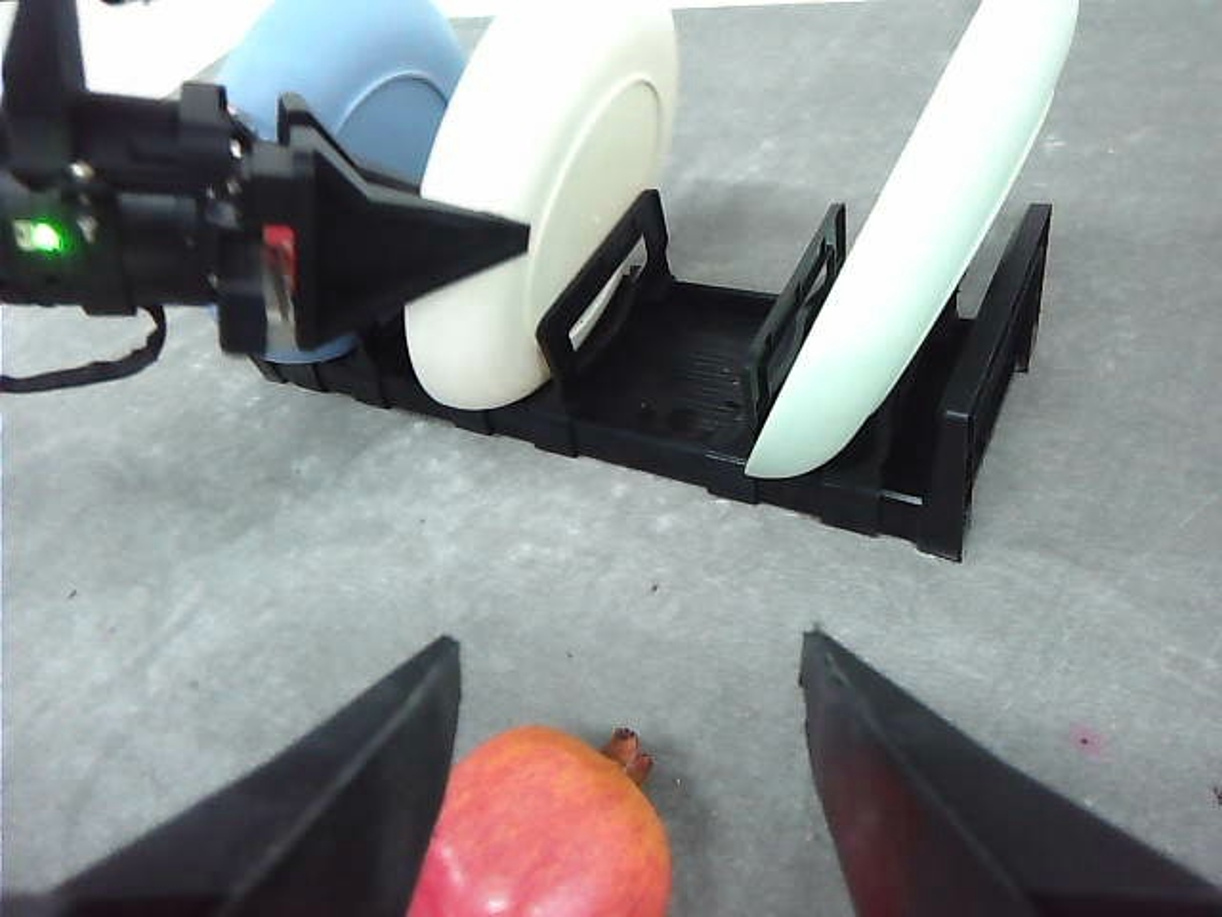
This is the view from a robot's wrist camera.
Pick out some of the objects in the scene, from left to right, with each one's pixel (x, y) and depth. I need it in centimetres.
- blue plate: [380, 77]; 39.0 cm
- red pomegranate: [537, 820]; 22.7 cm
- cream white plate: [562, 113]; 30.1 cm
- black dish rack: [678, 379]; 42.4 cm
- cream white plate: [972, 140]; 21.5 cm

